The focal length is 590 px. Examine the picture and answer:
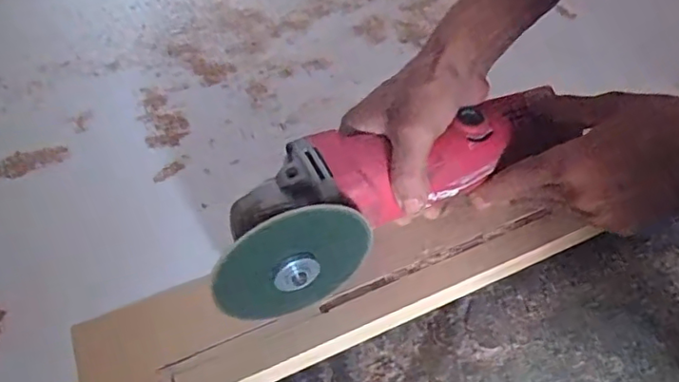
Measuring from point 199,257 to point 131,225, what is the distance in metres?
0.06

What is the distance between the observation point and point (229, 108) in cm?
53.1

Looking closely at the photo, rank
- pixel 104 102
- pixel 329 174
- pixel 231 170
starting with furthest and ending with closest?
pixel 104 102 → pixel 231 170 → pixel 329 174

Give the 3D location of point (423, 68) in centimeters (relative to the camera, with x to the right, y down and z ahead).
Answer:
(5.5, -7.9, 38.2)

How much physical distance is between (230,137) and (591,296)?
1.033 feet

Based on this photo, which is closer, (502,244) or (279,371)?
(279,371)

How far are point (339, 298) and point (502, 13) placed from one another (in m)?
0.22

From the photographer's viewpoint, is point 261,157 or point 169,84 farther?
point 169,84

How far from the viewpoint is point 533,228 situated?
0.43 m

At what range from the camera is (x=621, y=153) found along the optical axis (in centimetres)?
35.4

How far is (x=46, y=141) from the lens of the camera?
0.51 meters

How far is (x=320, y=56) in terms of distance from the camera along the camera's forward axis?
582 mm

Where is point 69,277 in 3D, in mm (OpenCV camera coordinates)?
(-222, 72, 485)

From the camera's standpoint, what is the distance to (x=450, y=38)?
380mm

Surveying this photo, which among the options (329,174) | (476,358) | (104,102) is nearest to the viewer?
(329,174)

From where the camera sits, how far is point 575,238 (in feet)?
1.43

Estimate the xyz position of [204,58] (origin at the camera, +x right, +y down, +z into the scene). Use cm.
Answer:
(-13.2, -13.0, 57.8)

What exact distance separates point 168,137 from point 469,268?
0.28m

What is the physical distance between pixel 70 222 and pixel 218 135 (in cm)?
13.8

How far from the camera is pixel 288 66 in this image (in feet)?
1.86

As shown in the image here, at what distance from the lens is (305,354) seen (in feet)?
1.23

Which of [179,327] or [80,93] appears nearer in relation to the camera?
[179,327]

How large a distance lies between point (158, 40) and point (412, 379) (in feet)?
1.38
